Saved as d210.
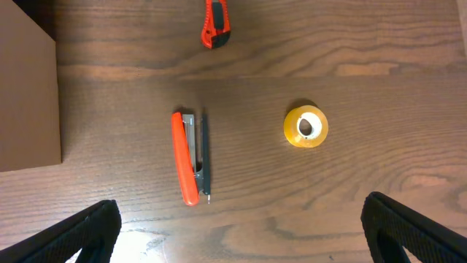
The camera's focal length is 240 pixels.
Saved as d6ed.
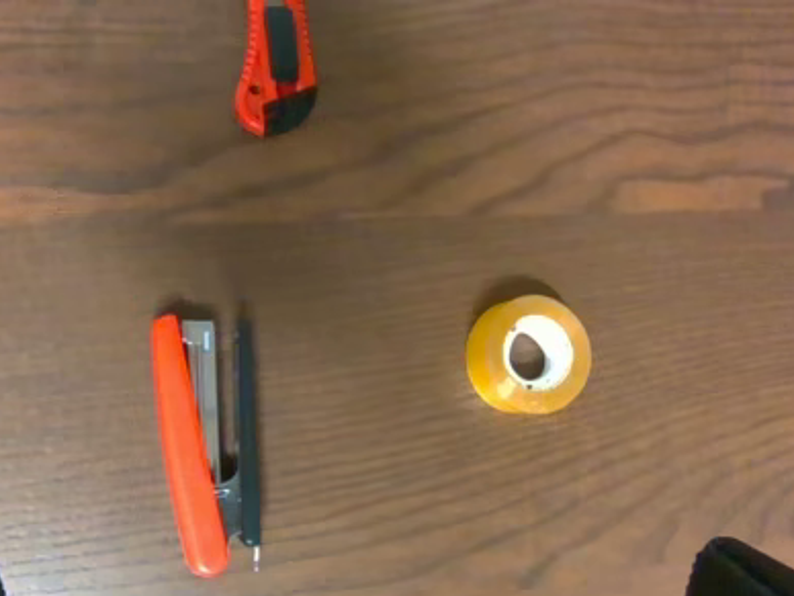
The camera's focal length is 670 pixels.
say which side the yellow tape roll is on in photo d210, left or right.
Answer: Right.
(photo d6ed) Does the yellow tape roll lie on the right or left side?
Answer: Right.
